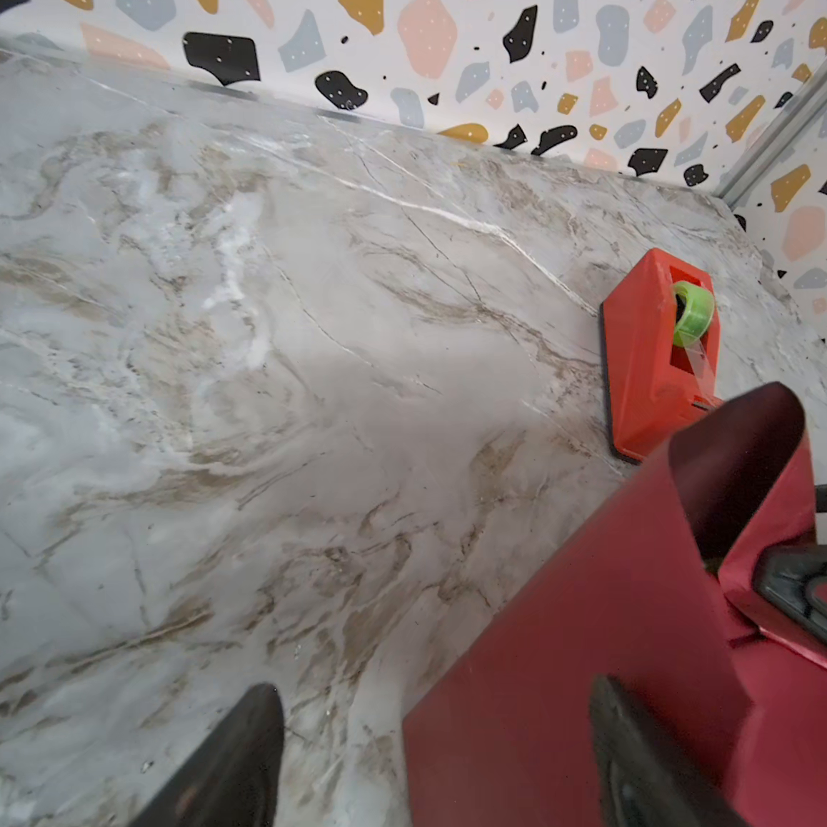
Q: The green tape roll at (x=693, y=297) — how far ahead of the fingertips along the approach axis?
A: About 0.282 metres, forward only.
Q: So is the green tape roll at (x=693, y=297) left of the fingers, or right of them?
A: I'd say right.
